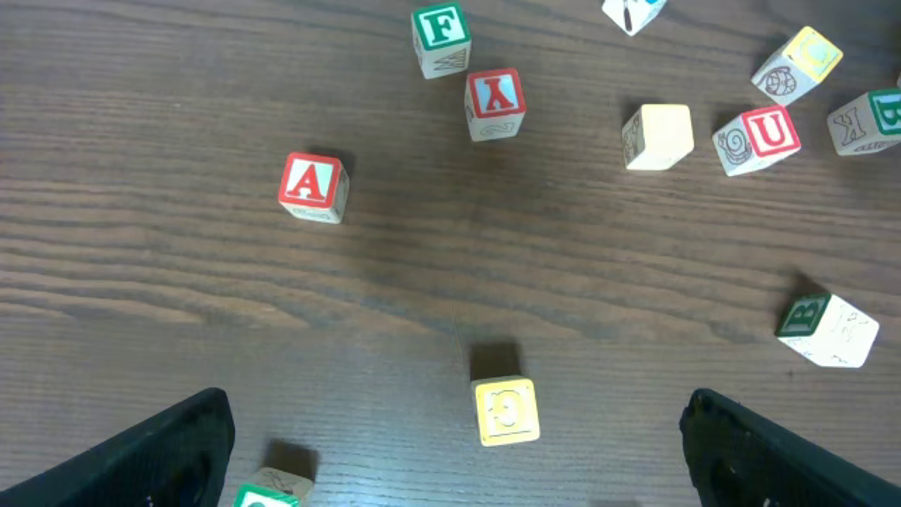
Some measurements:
how far ahead along the gripper direction is the yellow block @ (811, 51)

Approximately 239 mm.

how far ahead along the gripper direction is the yellow-faced cube @ (501, 395)

Approximately 106 mm.

Is the yellow block @ (811, 51) higher or lower than the gripper's aim point in the wrist camera, and by what distance?

61 mm up.

If you want to line up with the yellow-faced cube @ (501, 395), is it a left or a right move?

Right.

